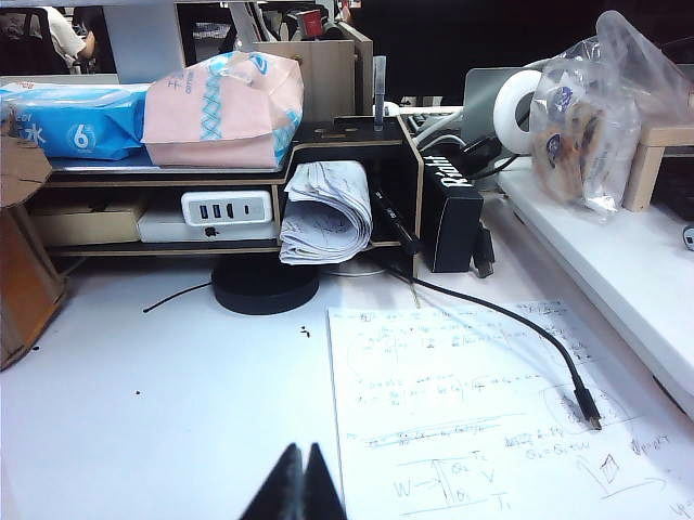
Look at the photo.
- Let me know the depth of the surface at (294, 43). I need it in centimeters. Reply in plain English.
- Seen from the camera, the surface at (294, 43) lies at a depth of 57.6 centimeters.
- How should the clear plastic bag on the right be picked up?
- Pinch it gently by the loose plastic at the top so it doesn't tear.
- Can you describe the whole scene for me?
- A white desk has a low organizer at the back, with blue and pink soft packs on top and a white power strip and rolled papers inside. Handwritten notes lie on the right of the desk with a black cable running over them. Further right, a clear plastic bag and a roll of white tape sit near a raised white surface, and dark gripper tips show at the bottom edge.
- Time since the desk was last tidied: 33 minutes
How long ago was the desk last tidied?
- 33 minutes ago
- Depth reading at the paper sheet @ (488, 412)? I need it in centimeters. Reply in plain English.
- Relative to the camera, the paper sheet @ (488, 412) sits at a depth of 32.8 centimeters.
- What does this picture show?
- It shows a white desk with handwritten notes, a black cable and a low shelf unit holding packages and other items.
